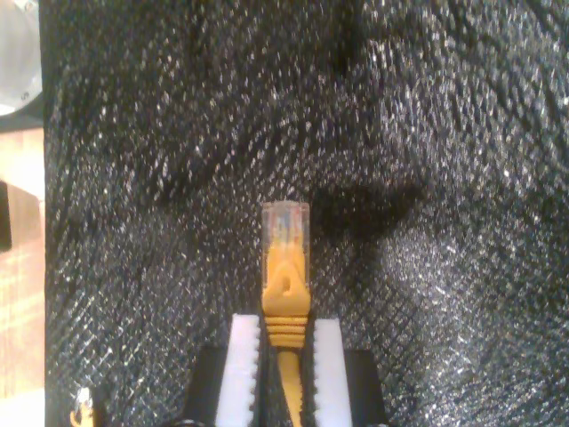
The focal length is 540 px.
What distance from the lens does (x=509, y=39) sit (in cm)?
37.9

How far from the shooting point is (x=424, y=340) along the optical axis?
364 millimetres

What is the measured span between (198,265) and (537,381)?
241 mm

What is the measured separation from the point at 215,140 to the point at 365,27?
0.138 metres

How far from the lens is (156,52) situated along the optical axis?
0.424 m

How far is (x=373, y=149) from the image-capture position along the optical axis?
0.387 m

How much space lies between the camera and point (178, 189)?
41.1cm

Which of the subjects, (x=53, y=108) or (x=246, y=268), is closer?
(x=246, y=268)

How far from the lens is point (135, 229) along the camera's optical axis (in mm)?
413

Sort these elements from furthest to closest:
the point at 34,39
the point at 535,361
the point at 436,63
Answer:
the point at 34,39
the point at 436,63
the point at 535,361

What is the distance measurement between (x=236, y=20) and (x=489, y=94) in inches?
7.65

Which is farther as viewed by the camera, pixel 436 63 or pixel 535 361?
pixel 436 63

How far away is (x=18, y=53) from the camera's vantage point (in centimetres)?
50.6

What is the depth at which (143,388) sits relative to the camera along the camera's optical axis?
39.8 centimetres

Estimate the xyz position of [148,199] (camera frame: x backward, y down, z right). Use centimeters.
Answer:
(-41.4, -0.9, -10.8)

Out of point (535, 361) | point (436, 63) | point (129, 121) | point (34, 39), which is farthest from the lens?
point (34, 39)

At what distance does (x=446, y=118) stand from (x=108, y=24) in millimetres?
273

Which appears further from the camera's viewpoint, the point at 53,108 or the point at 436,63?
the point at 53,108

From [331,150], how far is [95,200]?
0.186 m

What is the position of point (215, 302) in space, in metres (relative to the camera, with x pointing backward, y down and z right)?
(-0.395, 0.066, -0.055)

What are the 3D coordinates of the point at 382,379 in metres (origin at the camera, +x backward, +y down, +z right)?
(-0.365, 0.112, 0.061)

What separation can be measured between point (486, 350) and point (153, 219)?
0.831 ft

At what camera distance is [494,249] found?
36.4cm
